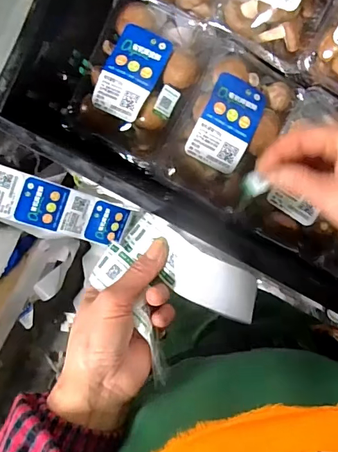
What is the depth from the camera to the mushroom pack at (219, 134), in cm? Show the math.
Opposite edges: (257, 58), (190, 193)
True size parallel to the image plane ≈ 16.7 cm
Size in the image = √((257 - 190)² + (193 - 58)²) = 151 px
Focal length ≈ 420 px
Depth = focal length × true size / size in the image = 420 × 16.7 / 151 = 46.5 cm
